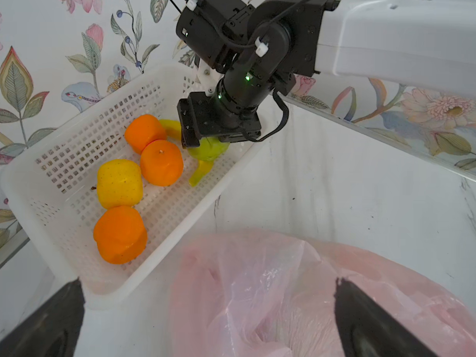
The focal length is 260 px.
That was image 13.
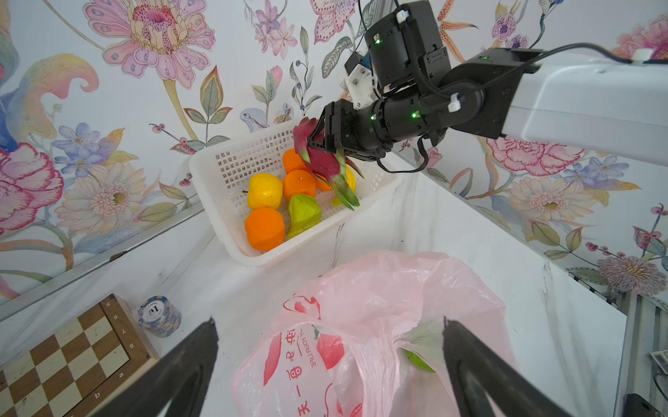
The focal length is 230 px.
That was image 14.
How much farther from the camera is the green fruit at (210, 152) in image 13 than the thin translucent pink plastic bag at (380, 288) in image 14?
0.133m
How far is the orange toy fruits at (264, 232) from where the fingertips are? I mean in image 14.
0.328m
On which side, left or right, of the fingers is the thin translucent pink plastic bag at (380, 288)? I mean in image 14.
right
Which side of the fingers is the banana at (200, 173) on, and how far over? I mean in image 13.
0.016m to the left
